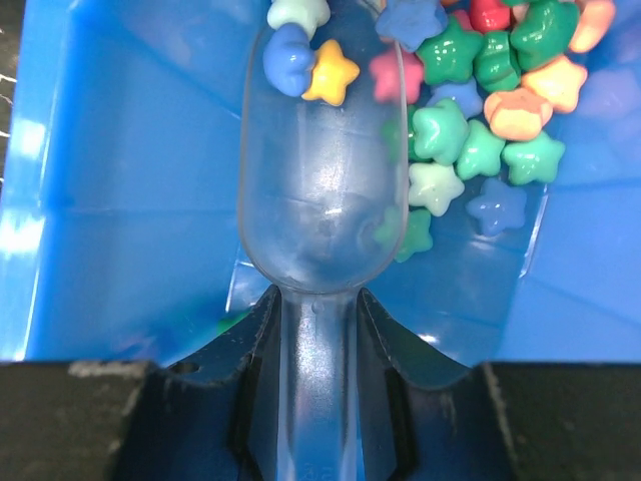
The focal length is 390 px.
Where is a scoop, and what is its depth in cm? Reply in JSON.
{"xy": [324, 179], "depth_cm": 13.4}
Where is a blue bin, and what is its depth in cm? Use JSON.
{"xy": [125, 265], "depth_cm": 10.0}
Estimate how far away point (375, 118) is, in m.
0.138
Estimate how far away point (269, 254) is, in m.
0.127
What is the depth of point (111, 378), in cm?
3.5
